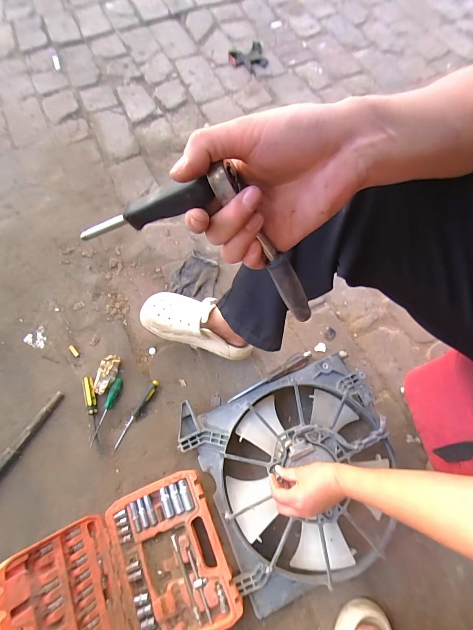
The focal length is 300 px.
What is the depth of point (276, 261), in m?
0.228
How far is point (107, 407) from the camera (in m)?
0.641
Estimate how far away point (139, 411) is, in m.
0.647
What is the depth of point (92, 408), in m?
0.644
